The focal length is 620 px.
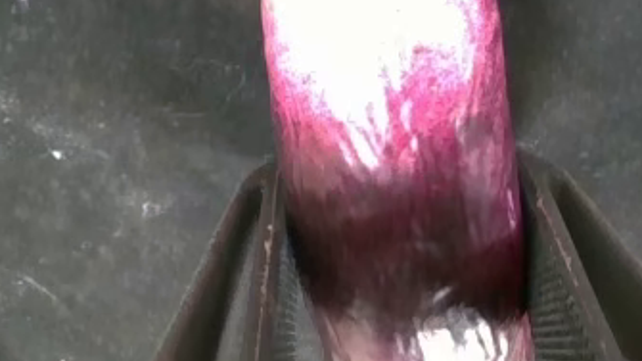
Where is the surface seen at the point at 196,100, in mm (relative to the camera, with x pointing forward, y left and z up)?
(116, 23, 15)

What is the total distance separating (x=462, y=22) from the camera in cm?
8.7

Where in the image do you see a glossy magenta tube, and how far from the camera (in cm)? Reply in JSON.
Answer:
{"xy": [391, 144], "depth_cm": 9.0}

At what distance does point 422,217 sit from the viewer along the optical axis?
0.307ft

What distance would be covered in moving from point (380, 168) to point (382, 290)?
21mm

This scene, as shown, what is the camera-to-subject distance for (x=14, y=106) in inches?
4.62

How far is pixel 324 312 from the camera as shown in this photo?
10.7 centimetres

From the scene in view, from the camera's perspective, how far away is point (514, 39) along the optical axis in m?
0.11

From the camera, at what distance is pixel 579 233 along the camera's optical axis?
0.09m

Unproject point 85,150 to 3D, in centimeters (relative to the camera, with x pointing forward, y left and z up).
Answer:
(12.2, 4.5, 0.6)

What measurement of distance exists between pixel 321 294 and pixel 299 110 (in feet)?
0.10

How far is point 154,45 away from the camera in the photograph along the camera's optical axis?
111 mm

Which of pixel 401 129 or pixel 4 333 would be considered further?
pixel 4 333

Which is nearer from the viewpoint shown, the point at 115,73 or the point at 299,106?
the point at 299,106

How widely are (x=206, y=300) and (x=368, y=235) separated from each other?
0.087 feet

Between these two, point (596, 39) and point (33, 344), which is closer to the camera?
point (596, 39)

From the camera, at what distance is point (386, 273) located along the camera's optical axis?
9.7cm

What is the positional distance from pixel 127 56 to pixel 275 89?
0.03 metres
